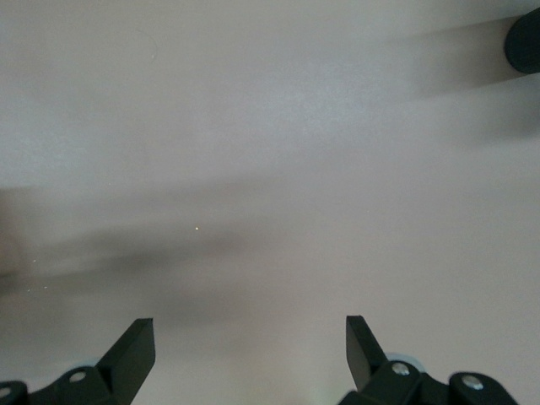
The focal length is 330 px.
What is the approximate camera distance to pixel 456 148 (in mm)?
570

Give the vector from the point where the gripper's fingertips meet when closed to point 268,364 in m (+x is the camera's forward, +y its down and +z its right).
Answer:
(0.480, 0.258, 0.004)

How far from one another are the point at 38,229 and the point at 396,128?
2.189 feet

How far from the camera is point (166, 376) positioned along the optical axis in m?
0.65

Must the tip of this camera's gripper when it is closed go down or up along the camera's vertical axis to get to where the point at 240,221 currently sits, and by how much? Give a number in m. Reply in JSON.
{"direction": "up", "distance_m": 0.028}

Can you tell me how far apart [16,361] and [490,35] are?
105.4 centimetres

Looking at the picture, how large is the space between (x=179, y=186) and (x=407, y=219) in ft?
1.37

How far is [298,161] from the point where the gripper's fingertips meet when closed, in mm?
434

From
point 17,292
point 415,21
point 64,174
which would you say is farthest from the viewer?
point 17,292

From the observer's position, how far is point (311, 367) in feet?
2.12

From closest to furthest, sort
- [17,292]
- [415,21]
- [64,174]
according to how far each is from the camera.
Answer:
[415,21], [64,174], [17,292]

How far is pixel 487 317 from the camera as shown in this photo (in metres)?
0.63

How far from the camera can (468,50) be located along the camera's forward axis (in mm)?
541

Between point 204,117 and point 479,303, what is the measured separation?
0.62 m

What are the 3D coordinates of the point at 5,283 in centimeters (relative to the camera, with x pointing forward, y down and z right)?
(60.9, 14.9, -50.2)

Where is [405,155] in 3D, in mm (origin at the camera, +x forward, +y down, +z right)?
(572, -85, 234)

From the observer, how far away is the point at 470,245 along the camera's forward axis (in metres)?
0.60

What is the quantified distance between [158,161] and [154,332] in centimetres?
33.0

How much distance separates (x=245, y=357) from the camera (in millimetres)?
641

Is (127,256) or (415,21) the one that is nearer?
(415,21)

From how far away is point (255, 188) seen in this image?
0.58 metres

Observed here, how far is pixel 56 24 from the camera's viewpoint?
20.89 inches

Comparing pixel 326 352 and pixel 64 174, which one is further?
pixel 326 352

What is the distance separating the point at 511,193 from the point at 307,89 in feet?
1.36

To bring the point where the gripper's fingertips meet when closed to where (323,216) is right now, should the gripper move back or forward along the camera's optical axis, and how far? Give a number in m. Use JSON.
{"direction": "forward", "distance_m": 0.427}

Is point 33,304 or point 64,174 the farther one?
point 33,304

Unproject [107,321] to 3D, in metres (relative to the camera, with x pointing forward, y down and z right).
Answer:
(0.626, 0.228, -0.318)
